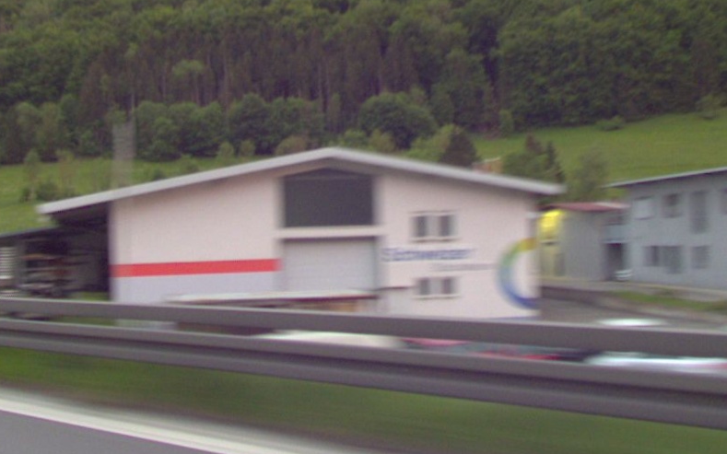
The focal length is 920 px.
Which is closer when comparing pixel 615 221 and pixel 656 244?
pixel 656 244

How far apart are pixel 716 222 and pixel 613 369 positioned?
2102 inches

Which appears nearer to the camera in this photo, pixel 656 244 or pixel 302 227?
pixel 302 227

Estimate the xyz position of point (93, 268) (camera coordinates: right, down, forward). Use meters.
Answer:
(-16.99, 2.53, 57.45)

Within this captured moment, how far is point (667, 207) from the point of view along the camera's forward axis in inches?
2407

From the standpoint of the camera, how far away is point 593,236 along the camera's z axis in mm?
72712

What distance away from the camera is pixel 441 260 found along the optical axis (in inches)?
1791

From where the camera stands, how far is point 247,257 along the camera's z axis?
4381 centimetres

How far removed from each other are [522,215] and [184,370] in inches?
1517

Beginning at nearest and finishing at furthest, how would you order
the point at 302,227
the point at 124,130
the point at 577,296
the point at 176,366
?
the point at 176,366 → the point at 124,130 → the point at 302,227 → the point at 577,296

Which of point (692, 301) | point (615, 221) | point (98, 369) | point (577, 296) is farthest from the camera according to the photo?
point (615, 221)

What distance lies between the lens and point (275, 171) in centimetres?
4399

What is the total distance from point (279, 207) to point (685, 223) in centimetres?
2859

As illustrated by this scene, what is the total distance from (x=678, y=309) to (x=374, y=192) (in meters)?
17.8

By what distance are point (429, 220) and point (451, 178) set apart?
7.87 ft

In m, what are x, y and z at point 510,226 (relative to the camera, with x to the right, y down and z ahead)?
(7.37, -0.04, 46.17)

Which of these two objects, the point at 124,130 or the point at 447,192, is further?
the point at 447,192

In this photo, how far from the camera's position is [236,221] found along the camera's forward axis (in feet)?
144

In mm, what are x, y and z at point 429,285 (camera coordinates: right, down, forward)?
(3277, 2809, 45421)

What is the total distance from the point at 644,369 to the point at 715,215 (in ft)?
176

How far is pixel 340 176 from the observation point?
147 feet

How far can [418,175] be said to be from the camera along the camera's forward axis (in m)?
45.4

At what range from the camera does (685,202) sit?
59.0 meters
